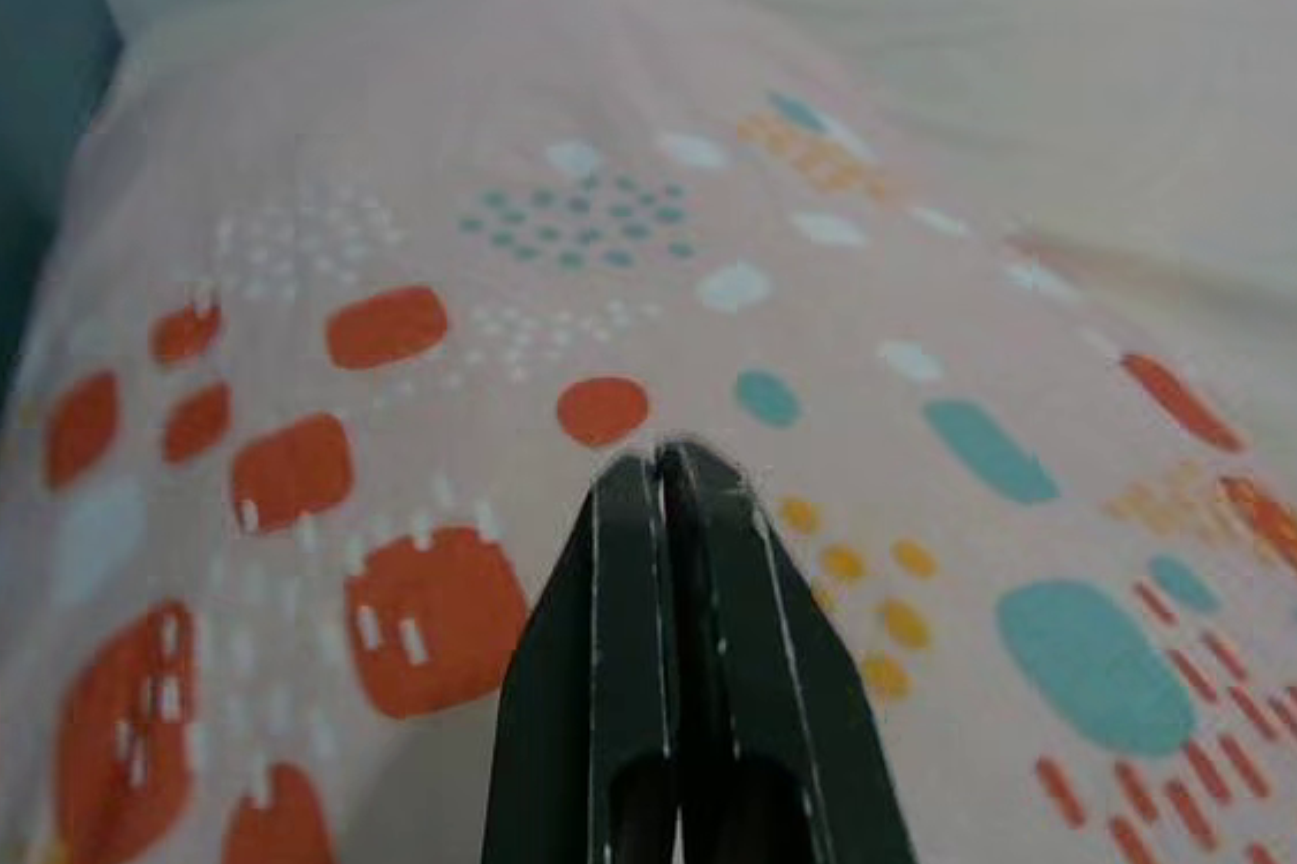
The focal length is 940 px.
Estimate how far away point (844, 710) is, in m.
0.070
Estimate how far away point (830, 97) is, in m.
0.370
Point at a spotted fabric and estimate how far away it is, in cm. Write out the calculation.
Position in the image: (385, 342)
Endpoints: (5, 425), (1235, 425)
Span in the image = 1235 - 5 = 1230 px
True span: about 31.8 cm
Distance = focal length * true span / span in the image = 940 * 31.8 / 1230 = 24.3 cm
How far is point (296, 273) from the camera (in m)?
0.260
